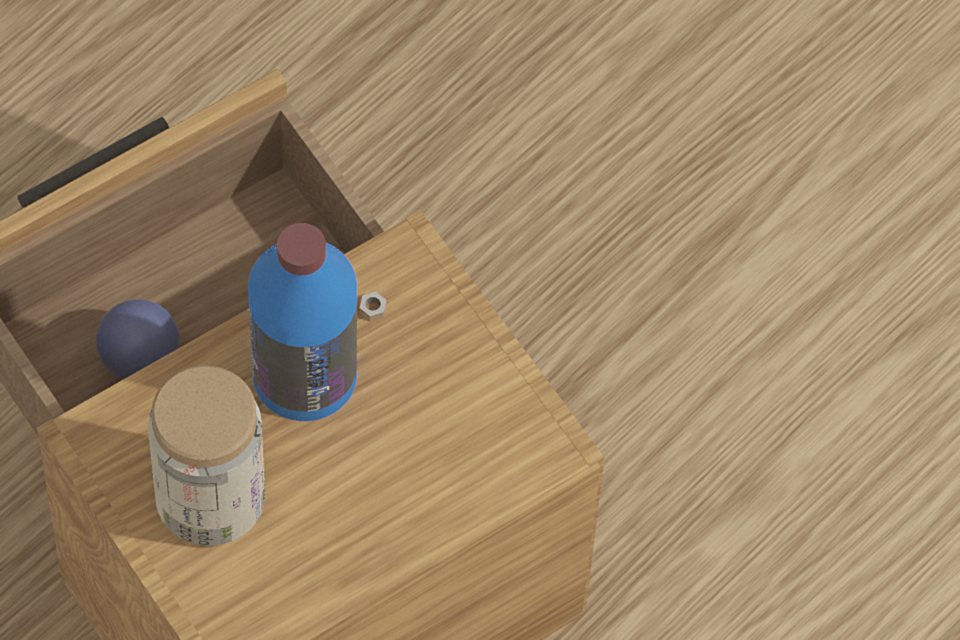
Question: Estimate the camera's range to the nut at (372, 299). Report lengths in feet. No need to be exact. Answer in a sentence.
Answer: The estimated depth of the nut at (372, 299) from the camera is 9 feet.

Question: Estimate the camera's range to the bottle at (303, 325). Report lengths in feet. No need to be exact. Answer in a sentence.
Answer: The estimated depth of the bottle at (303, 325) from the camera is 8 feet.

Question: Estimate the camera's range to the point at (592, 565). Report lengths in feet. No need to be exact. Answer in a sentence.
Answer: The estimated depth of the point at (592, 565) from the camera is 9 feet.

